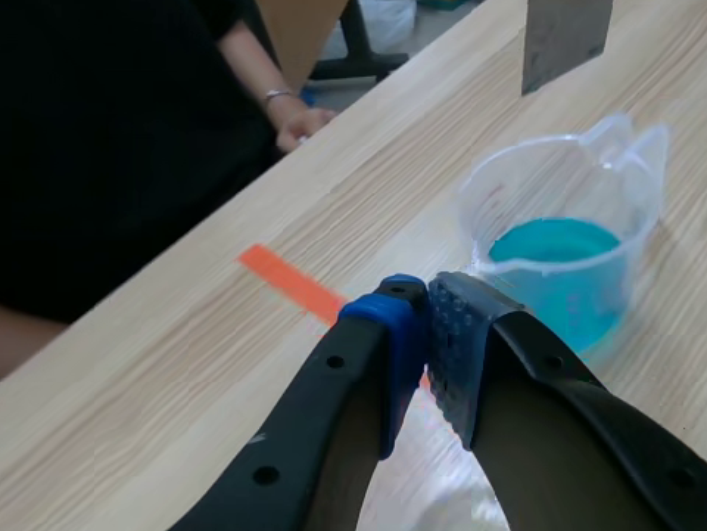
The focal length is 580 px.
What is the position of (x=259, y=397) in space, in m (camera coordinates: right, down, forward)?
(-0.056, 0.079, 0.350)

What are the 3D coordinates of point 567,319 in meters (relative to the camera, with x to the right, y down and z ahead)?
(0.107, 0.027, 0.285)

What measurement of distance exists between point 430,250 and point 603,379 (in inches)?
5.66

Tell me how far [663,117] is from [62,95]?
525 mm

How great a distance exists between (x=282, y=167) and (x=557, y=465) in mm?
452

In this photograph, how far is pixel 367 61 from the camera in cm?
185.0

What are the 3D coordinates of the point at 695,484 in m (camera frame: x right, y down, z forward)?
(0.038, 0.024, 0.061)

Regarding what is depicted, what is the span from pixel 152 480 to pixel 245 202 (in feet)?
0.767

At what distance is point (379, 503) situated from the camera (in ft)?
0.944

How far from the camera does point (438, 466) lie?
292 mm

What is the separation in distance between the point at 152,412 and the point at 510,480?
315 millimetres

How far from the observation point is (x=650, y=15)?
0.521 metres

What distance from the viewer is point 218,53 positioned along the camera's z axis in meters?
0.714

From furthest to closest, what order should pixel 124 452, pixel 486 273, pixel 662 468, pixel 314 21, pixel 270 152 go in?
pixel 314 21
pixel 270 152
pixel 124 452
pixel 486 273
pixel 662 468

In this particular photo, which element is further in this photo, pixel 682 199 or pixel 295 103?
pixel 295 103

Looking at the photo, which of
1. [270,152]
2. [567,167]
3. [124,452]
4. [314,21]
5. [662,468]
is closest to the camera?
[662,468]

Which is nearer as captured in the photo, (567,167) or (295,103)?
(567,167)

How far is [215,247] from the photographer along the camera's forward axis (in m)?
0.458

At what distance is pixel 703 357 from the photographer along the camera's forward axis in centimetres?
29.1

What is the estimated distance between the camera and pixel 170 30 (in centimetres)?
64.3

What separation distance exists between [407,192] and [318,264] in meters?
0.090

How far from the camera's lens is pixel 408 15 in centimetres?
195.2
